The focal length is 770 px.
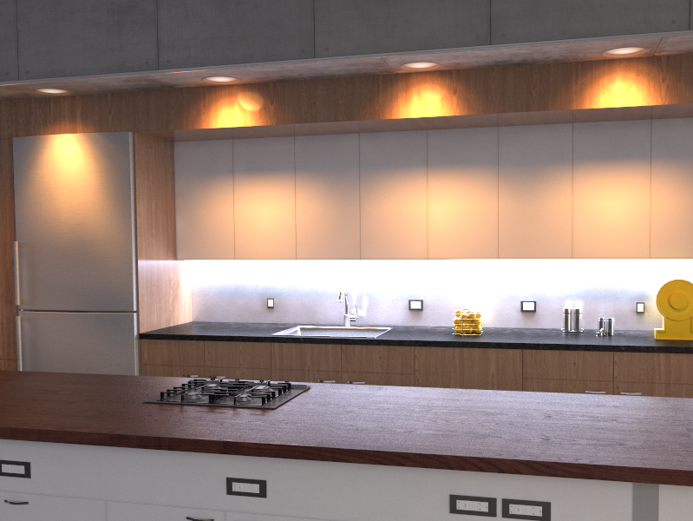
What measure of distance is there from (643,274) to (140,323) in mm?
3489

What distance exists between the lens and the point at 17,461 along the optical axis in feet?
10.4

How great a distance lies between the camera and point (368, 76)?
4.88 meters

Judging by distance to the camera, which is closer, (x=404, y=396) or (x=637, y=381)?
(x=404, y=396)

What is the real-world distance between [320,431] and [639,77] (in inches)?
115

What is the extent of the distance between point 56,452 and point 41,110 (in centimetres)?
321

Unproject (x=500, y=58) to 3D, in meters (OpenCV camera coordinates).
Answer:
(0.89, -1.16, 4.44)

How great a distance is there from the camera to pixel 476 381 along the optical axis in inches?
187

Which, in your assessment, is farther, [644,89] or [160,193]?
[160,193]

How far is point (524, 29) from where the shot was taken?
4.13 m

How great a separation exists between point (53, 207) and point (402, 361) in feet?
8.85

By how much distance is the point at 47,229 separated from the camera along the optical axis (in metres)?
5.48

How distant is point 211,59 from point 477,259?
218cm

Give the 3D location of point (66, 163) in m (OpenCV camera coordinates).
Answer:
(-1.96, -0.67, 5.42)

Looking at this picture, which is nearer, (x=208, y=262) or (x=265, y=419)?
(x=265, y=419)

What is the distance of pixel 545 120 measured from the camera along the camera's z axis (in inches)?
195

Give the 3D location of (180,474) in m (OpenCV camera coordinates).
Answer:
(-0.64, 0.83, 2.96)

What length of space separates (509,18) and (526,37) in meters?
0.14

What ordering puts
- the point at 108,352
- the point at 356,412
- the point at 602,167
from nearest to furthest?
1. the point at 356,412
2. the point at 602,167
3. the point at 108,352

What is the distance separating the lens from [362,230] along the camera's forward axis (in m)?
5.48

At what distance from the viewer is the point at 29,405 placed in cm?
342

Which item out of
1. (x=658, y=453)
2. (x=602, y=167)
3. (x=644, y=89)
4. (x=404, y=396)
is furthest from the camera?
(x=602, y=167)

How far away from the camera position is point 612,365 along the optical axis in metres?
4.52
